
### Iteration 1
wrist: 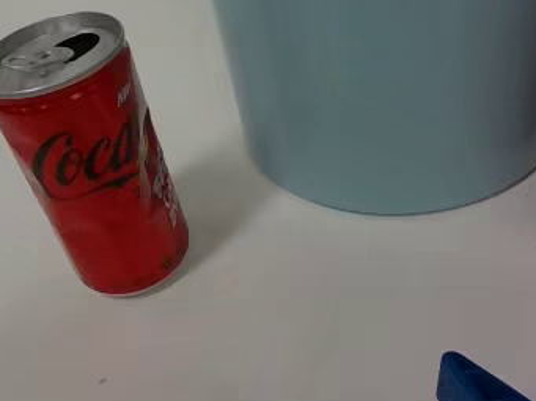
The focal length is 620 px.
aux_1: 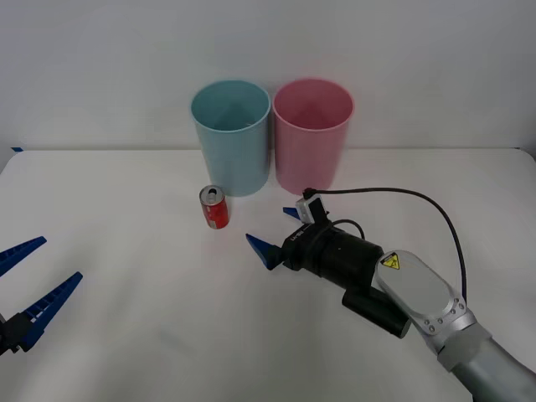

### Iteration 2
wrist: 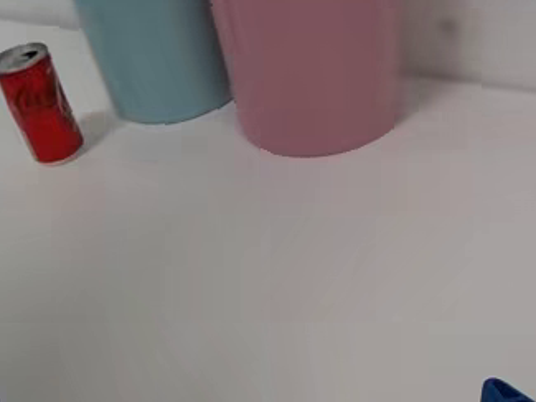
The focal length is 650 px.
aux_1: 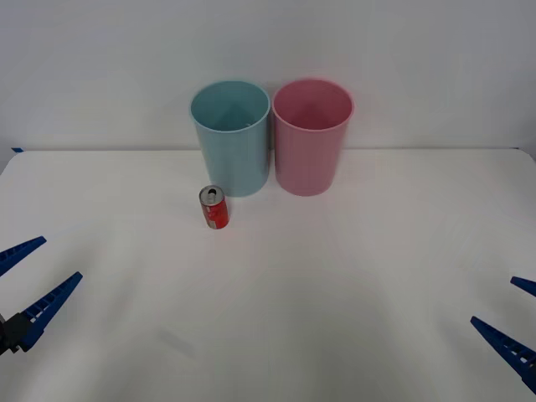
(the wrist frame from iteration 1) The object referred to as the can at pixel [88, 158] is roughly 11 cm long.
